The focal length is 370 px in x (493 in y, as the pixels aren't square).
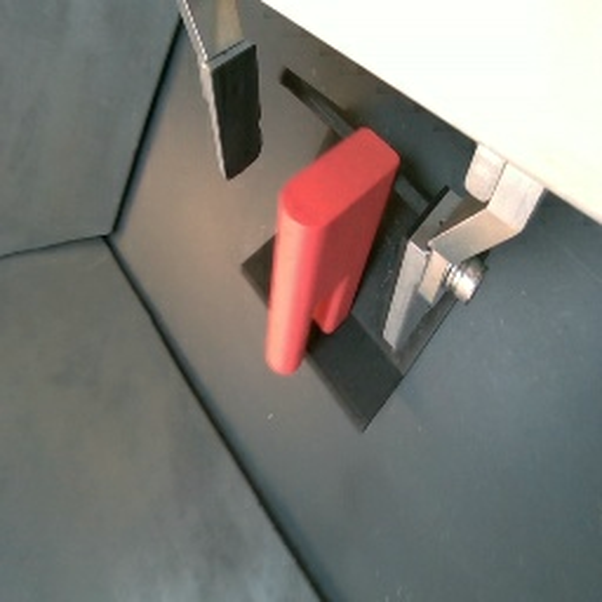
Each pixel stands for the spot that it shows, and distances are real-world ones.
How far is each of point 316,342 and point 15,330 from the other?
31.7 cm

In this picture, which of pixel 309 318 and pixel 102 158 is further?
pixel 102 158

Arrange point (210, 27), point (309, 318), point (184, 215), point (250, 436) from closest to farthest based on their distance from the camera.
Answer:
1. point (210, 27)
2. point (309, 318)
3. point (250, 436)
4. point (184, 215)

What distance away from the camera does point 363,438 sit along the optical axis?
0.27m

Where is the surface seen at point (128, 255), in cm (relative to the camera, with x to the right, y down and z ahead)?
(-17.7, -3.7, 38.9)

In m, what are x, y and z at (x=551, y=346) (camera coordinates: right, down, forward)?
(0.143, 0.019, 0.201)

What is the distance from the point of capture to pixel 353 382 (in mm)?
234

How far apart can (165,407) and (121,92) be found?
0.22 meters

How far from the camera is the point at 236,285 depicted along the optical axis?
12.39 inches

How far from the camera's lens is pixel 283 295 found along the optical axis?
17.8 cm

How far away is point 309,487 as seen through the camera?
11.51 inches

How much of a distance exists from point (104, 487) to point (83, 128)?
249mm

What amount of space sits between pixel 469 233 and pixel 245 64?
0.10 metres

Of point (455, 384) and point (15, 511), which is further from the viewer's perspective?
point (15, 511)

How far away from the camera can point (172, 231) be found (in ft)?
1.15

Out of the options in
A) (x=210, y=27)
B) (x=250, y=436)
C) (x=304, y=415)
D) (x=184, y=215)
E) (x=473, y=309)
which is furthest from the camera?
(x=184, y=215)

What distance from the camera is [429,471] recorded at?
241 mm

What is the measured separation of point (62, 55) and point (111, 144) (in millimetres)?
65

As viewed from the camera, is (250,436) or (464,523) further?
(250,436)

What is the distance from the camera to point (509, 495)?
21.8cm

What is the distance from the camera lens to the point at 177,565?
11.44 inches

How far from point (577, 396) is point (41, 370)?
1.392 feet

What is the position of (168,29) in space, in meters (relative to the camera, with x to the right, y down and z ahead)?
(-0.111, -0.180, 0.320)
